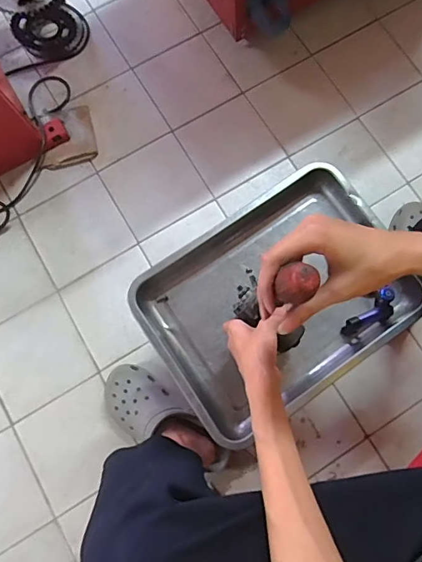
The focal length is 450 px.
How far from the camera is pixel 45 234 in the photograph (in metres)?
1.04

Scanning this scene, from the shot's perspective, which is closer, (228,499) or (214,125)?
(228,499)

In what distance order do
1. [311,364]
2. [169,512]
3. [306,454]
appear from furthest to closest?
[306,454] > [311,364] > [169,512]

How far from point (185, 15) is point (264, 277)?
3.412ft

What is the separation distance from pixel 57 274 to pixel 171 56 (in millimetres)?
611

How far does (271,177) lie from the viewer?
1.03 m

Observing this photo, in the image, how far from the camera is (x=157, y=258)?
3.344 ft

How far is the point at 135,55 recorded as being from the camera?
3.729 feet

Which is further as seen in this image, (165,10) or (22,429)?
(165,10)

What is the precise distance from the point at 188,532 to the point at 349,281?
0.860 feet

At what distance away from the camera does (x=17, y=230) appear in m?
1.04

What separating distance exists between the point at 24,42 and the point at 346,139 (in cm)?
82.2

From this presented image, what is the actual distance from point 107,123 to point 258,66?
419 mm

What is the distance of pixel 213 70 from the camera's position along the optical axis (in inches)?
43.84

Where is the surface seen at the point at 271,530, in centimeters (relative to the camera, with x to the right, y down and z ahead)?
(5.4, 21.8, 40.0)

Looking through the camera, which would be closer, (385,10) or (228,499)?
(228,499)

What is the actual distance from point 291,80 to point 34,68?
0.66 meters

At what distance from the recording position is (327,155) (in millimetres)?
1029

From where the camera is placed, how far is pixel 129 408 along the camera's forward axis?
0.90 metres

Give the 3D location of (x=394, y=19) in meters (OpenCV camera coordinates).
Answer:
(0.483, -0.692, 1.111)

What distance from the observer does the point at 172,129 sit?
3.503 ft

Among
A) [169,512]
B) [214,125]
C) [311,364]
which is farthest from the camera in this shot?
[214,125]

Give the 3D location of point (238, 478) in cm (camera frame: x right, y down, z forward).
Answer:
(5.8, 39.0, 90.7)
